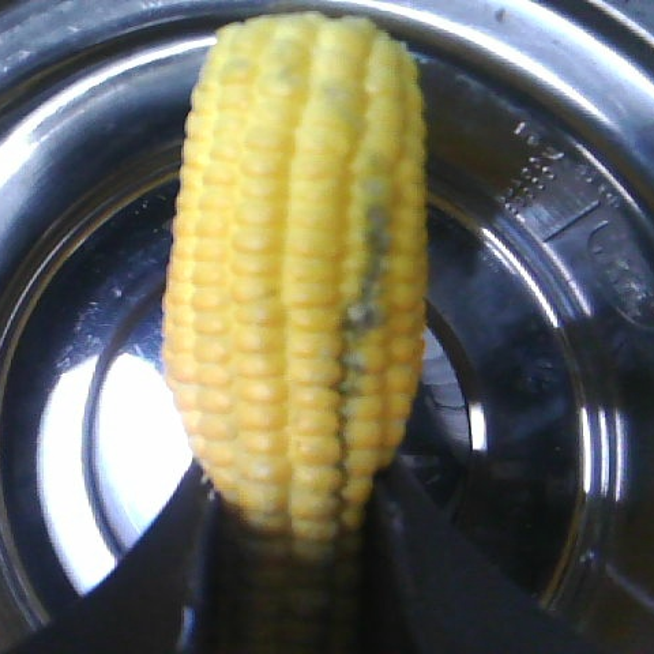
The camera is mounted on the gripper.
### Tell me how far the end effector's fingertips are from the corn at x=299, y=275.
My estimate: 45 mm.

